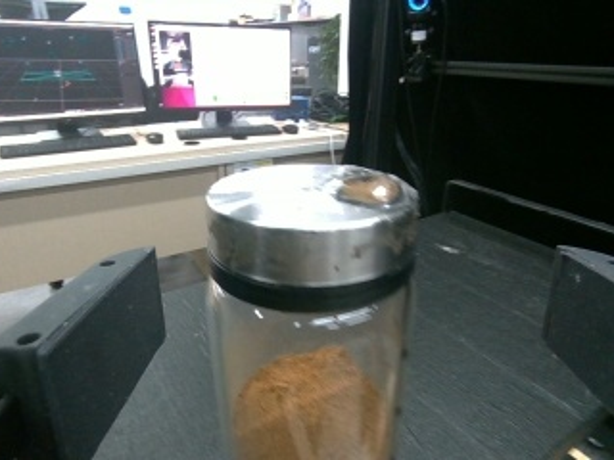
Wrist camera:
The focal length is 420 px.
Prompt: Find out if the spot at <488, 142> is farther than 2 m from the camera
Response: No

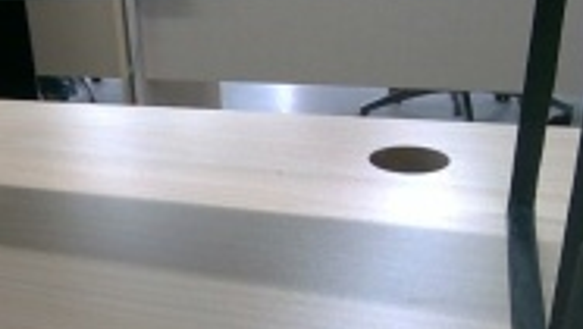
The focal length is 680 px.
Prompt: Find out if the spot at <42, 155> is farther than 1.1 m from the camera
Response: No

